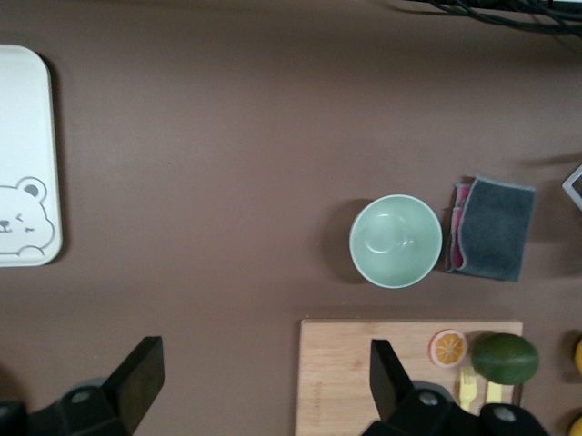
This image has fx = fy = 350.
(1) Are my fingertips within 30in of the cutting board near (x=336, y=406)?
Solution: yes
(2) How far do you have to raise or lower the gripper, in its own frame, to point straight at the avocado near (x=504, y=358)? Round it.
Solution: Move 6in down.
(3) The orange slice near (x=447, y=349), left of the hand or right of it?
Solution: From what I can see, right.
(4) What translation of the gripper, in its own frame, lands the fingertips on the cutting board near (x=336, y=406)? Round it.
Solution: Shift 3in right, 10in down and 12in forward.
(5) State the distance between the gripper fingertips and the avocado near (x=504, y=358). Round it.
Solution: Approximately 17in.
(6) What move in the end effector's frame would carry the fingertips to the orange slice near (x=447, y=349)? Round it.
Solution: You'd move 9in right, 7in down and 13in forward.
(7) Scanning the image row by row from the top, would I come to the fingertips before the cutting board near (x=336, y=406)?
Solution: Yes.
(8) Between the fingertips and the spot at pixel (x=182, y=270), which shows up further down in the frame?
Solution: The fingertips are further down in the frame.
